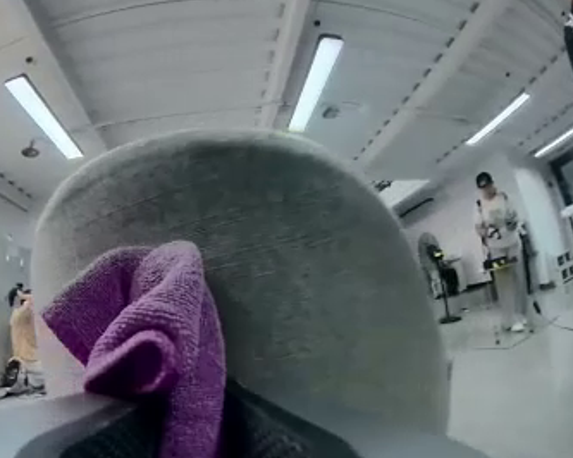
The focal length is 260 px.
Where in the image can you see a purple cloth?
(152, 350)

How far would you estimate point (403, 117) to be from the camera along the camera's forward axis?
12.141 ft

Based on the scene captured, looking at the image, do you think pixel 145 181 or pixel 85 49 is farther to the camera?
pixel 85 49

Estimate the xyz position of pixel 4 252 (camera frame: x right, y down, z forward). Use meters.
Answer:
(-3.415, 0.219, 1.966)

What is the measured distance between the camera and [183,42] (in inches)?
76.58

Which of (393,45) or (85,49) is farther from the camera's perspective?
(393,45)

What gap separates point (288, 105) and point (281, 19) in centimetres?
118.2

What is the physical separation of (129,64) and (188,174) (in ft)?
8.837

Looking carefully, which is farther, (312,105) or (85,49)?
(312,105)

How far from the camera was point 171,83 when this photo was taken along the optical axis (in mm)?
2308

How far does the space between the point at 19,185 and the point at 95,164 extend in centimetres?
471.2

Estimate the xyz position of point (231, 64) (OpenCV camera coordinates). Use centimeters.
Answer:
(-45.0, -164.4, 236.3)

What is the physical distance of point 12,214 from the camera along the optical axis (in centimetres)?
259.9

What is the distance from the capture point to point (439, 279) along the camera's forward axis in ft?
17.786

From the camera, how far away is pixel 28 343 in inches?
66.39

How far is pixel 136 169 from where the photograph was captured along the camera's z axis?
127mm

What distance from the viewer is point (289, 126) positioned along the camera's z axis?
9.714 feet

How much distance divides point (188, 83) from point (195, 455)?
9.743 ft
